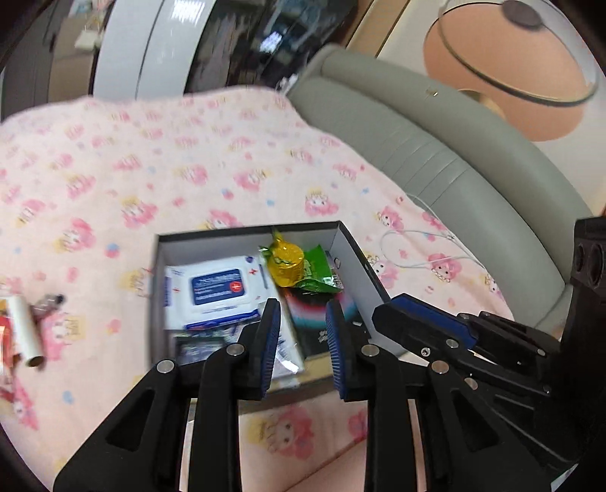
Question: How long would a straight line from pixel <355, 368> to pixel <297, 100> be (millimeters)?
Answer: around 1267 millimeters

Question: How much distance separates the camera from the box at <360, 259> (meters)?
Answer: around 0.343 meters

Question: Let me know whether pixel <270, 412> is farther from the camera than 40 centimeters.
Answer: no

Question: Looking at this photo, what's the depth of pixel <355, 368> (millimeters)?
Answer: around 72 millimeters

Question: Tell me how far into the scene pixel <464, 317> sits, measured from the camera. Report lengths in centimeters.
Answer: around 11.7 centimeters

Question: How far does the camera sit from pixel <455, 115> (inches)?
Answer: around 21.0 inches

